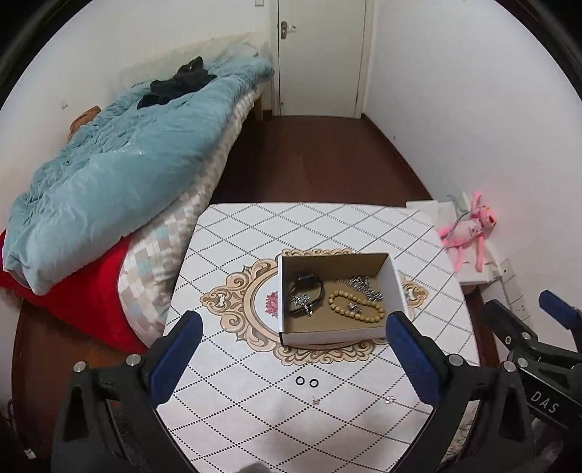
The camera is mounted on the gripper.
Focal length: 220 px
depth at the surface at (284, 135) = 172.8cm.
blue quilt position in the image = (109, 175)
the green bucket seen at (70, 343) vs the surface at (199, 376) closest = Not in frame.
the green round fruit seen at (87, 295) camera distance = No green round fruit in this image.
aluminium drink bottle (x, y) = Not in frame.
